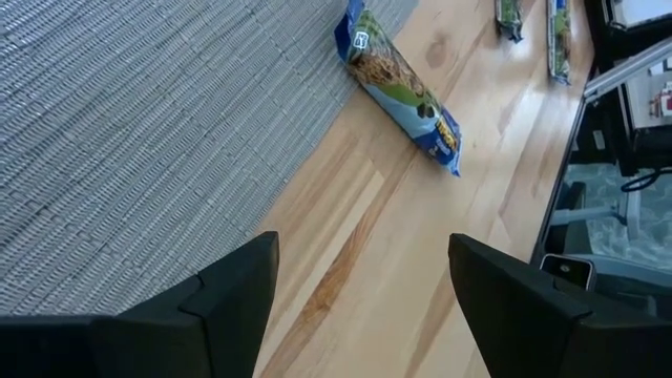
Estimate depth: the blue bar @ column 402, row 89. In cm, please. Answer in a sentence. I'd estimate 19.1cm.
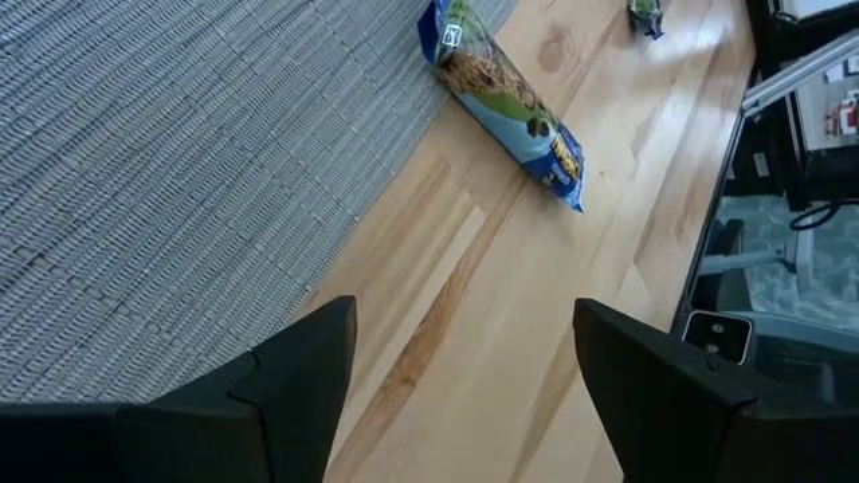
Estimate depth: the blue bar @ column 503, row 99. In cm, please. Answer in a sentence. I'd estimate 18.8cm.
